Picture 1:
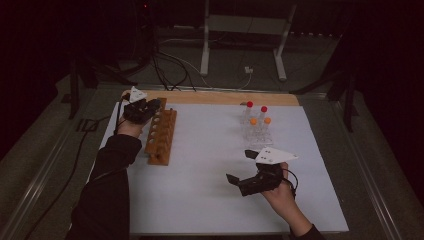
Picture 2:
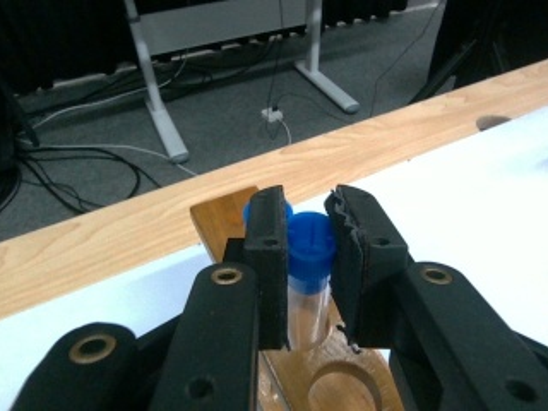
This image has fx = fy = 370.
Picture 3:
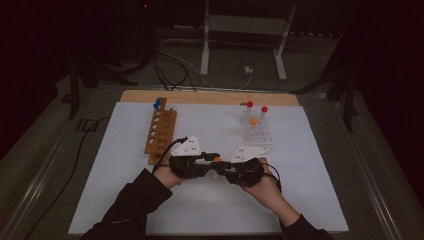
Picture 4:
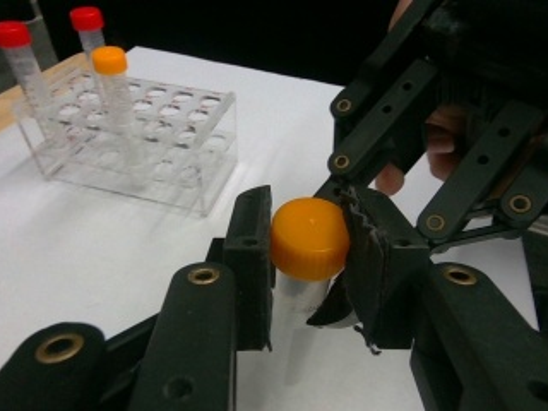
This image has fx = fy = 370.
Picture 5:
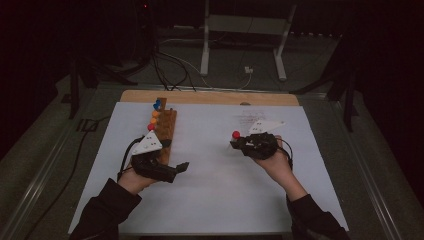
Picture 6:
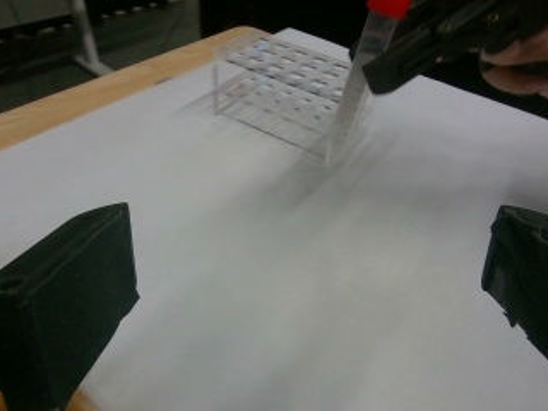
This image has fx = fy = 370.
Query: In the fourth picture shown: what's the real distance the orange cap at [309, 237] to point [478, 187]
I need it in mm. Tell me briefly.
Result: I get 57 millimetres.
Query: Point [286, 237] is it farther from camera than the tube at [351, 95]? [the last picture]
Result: Yes.
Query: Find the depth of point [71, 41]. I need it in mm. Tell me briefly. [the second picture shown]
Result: It's 1711 millimetres away.
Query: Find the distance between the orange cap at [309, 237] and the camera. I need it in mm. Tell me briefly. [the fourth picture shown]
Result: I'd estimate 91 millimetres.
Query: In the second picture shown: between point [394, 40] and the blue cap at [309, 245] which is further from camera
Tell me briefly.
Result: My answer is point [394, 40].
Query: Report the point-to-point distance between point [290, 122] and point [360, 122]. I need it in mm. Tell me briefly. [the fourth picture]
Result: Best guess: 285 millimetres.
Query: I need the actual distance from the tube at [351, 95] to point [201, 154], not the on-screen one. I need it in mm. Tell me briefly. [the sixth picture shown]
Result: Close to 182 millimetres.
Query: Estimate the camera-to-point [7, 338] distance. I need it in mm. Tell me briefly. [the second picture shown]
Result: Close to 227 millimetres.
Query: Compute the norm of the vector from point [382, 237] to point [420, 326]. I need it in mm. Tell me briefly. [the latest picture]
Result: The distance is about 81 millimetres.
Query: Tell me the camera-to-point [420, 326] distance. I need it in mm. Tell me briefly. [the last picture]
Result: That's 255 millimetres.
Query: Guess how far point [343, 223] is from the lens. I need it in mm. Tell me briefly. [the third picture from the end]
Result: 95 millimetres.
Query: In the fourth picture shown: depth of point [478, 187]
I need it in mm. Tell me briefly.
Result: It's roughly 110 millimetres from the lens.
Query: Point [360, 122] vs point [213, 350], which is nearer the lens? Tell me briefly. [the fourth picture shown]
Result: Point [213, 350], I think.
